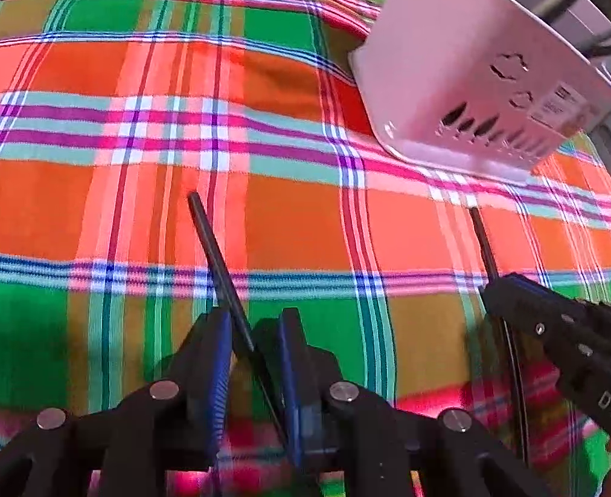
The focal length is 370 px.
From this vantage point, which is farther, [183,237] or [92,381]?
[183,237]

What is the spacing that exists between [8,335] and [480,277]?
0.210 meters

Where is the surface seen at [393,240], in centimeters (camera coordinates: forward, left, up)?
(16.8, -4.1, 0.3)

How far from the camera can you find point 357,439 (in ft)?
0.223

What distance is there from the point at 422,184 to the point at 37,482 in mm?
200

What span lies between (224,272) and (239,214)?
0.025 metres

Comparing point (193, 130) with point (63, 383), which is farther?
point (193, 130)

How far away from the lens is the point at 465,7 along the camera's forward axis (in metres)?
0.128

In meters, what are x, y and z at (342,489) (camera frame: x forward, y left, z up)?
(0.113, -0.016, -0.087)

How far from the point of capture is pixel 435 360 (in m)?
0.149

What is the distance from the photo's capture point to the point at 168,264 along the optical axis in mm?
124

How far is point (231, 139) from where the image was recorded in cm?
15.5

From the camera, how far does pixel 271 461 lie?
110mm

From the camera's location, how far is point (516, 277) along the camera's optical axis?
173 millimetres

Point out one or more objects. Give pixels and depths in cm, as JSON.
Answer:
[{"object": "plaid cloth", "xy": [20, 162], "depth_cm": 11.3}, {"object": "black chopstick", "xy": [223, 269], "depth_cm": 13.2}]

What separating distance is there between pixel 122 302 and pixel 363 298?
0.092 metres

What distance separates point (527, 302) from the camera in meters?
0.153

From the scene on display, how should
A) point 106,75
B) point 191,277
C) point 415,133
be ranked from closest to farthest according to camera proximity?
point 191,277, point 106,75, point 415,133
